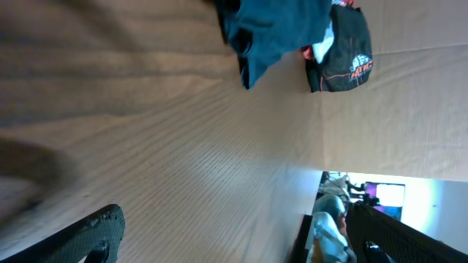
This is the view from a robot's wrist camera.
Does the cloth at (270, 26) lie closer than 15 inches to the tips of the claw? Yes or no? yes
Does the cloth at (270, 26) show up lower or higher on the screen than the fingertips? higher
